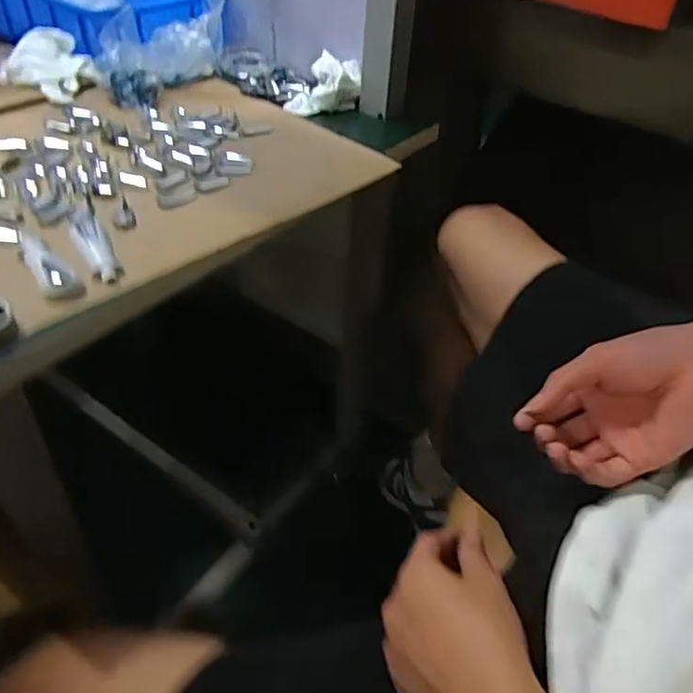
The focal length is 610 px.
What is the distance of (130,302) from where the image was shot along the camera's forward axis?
452mm

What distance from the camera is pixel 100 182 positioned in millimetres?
545

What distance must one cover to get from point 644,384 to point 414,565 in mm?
192

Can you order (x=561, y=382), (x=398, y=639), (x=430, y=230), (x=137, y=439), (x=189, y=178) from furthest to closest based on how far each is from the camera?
1. (x=137, y=439)
2. (x=430, y=230)
3. (x=189, y=178)
4. (x=561, y=382)
5. (x=398, y=639)

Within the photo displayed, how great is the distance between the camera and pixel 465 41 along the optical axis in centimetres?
71.1

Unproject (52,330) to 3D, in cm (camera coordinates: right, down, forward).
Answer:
(-19.5, -1.2, 42.0)

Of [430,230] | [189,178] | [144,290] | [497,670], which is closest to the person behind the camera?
[497,670]

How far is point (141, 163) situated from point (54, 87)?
0.200m

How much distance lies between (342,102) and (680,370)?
0.501m

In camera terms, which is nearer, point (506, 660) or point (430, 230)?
point (506, 660)

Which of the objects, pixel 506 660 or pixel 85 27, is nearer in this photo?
pixel 506 660

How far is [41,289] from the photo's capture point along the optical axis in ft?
1.422

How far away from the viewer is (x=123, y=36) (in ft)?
2.245

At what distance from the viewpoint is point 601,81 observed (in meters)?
0.665

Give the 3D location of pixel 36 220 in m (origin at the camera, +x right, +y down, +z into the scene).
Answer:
(-0.248, -0.102, 0.501)

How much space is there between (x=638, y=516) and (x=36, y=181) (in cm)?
54.9

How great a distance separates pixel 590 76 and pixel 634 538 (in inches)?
20.95

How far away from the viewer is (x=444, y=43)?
28.68 inches

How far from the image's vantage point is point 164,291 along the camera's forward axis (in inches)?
18.54

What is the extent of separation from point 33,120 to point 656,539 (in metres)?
0.663

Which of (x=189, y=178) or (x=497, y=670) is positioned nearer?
(x=497, y=670)

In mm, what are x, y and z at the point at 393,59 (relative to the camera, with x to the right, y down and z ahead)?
(54, -327, 673)

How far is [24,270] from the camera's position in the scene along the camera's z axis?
449mm
